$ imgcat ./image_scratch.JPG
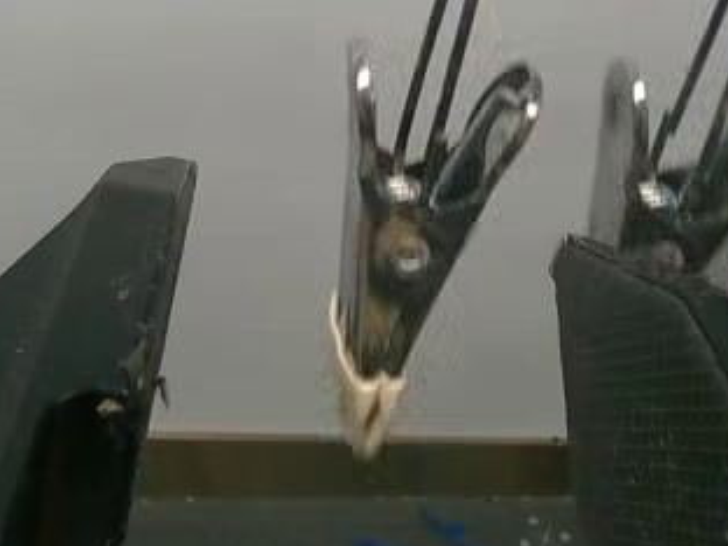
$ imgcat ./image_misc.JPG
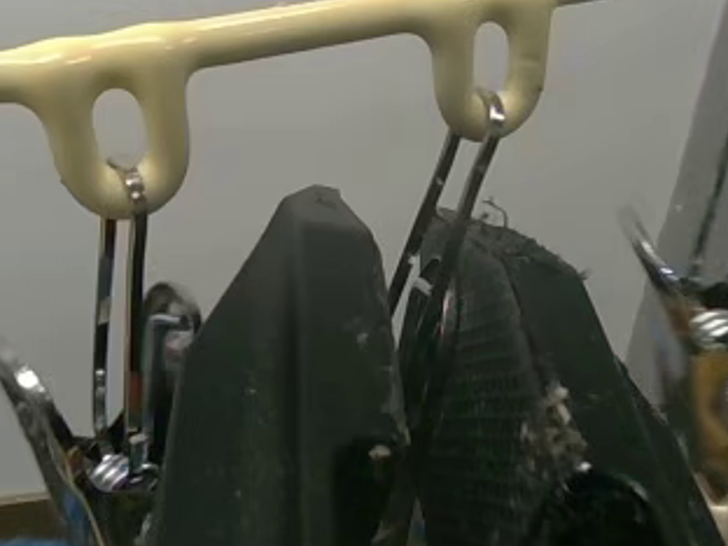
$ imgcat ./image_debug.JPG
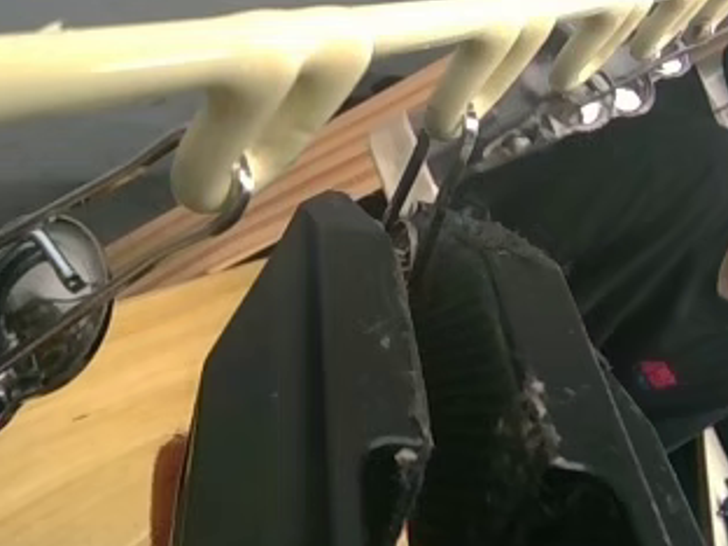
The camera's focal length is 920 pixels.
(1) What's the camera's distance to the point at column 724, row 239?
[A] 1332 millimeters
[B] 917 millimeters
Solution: B
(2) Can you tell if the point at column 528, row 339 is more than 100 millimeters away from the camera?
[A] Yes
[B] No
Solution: B
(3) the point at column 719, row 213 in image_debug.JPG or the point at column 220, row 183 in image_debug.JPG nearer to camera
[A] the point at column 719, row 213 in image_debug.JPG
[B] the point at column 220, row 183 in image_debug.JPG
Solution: B
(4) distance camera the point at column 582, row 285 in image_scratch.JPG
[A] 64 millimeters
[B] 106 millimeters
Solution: B
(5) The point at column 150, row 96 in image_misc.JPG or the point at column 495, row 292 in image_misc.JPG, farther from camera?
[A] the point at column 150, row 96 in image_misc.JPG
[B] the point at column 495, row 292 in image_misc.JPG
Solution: A
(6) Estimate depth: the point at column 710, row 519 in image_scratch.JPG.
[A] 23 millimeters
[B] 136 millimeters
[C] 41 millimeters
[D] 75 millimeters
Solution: D
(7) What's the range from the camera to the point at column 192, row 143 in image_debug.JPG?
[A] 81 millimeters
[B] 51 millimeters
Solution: A
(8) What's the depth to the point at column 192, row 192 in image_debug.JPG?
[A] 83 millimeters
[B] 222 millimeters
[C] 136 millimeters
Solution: A
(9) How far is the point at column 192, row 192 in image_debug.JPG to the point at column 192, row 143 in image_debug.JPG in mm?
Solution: 5 millimeters.
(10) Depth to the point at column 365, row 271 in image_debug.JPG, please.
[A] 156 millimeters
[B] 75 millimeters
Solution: B
